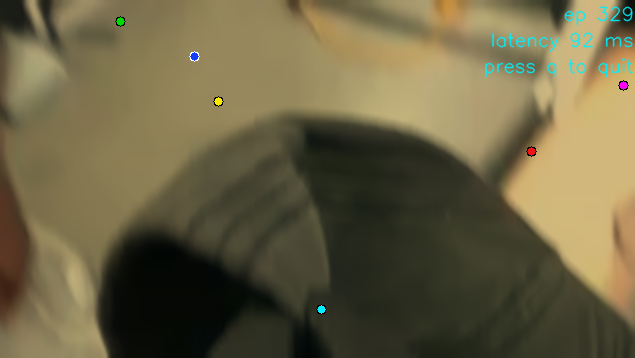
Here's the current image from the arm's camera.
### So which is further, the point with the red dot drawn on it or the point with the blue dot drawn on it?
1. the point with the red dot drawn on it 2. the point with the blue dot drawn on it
2

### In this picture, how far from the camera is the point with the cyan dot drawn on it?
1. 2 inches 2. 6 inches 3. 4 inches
3

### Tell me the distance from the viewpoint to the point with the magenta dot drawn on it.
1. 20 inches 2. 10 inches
1

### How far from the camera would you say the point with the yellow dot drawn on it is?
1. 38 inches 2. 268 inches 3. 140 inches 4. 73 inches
4

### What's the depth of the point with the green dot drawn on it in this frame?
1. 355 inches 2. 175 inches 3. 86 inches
3

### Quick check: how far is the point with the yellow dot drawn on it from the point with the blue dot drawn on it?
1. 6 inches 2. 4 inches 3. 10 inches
3

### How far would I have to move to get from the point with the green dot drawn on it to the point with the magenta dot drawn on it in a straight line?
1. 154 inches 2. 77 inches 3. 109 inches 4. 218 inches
2

